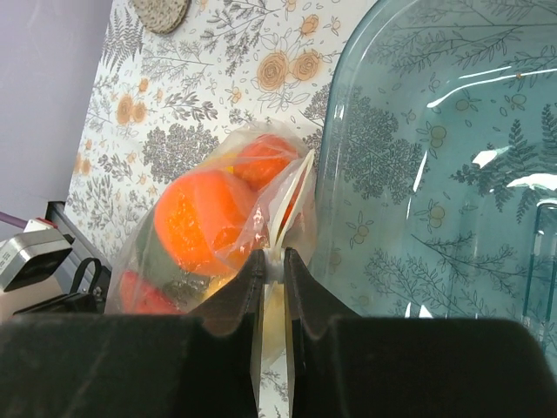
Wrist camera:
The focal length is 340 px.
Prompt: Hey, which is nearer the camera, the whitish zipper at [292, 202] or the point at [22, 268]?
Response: The whitish zipper at [292, 202].

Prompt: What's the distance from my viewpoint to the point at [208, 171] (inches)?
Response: 9.3 inches.

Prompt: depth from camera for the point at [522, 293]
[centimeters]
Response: 22.2 centimeters.

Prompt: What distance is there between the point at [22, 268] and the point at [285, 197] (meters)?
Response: 0.217 meters.

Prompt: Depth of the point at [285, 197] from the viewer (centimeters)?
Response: 14.7 centimeters.

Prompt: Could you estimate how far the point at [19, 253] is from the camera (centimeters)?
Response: 24.4 centimeters.

